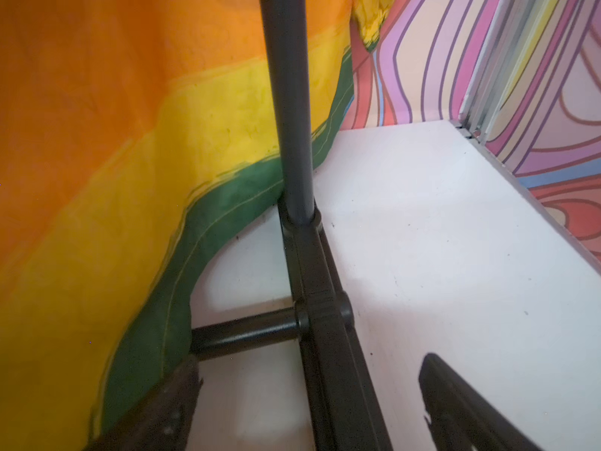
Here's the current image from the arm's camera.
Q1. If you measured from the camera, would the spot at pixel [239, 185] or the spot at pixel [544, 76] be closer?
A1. Closer: the spot at pixel [239, 185]

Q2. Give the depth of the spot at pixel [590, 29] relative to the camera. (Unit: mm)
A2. Its depth is about 243 millimeters.

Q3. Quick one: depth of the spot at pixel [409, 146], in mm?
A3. Approximately 339 millimeters.

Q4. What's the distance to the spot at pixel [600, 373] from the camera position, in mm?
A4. Around 154 millimeters.

